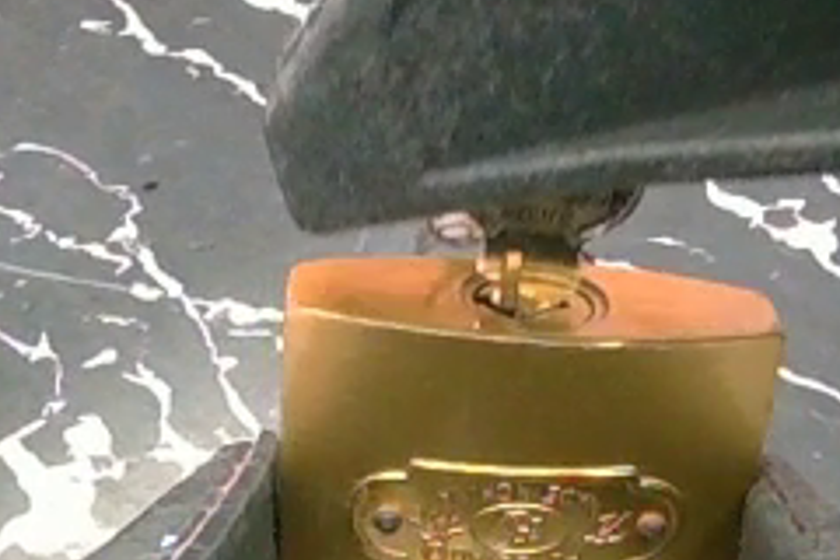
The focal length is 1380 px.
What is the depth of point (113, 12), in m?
0.28
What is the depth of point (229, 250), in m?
0.25
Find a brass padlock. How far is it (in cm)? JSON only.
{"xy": [523, 432], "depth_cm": 12.7}
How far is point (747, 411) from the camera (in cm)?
13.2
